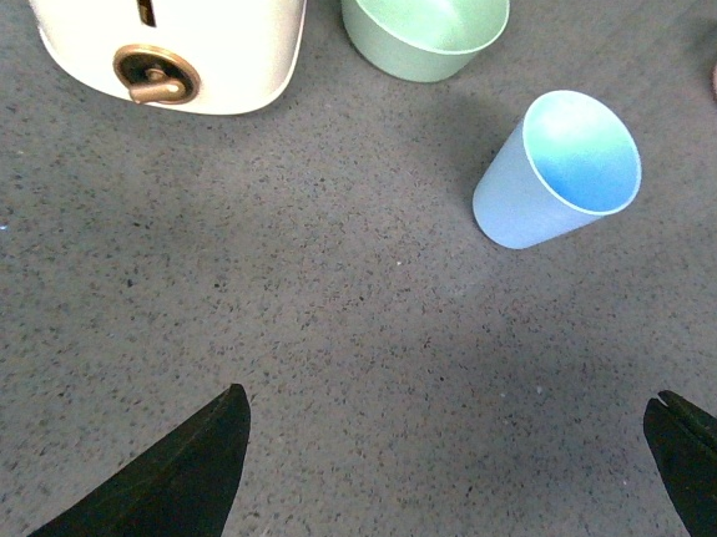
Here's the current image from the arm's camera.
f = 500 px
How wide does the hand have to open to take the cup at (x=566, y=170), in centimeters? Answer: I'd put it at 10cm.
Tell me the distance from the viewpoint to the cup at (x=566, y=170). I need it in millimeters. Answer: Depth: 321mm.
